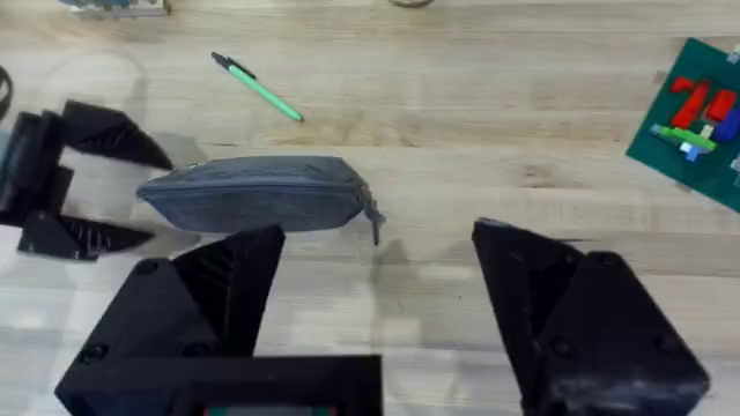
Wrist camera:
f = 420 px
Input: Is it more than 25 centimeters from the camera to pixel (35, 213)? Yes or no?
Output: yes
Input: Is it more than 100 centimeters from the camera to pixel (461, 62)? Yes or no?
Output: no
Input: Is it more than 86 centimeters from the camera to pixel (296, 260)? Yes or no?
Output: no
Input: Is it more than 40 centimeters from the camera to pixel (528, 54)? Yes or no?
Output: yes
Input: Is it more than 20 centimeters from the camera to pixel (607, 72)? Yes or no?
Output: yes
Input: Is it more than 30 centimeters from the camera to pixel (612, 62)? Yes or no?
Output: yes
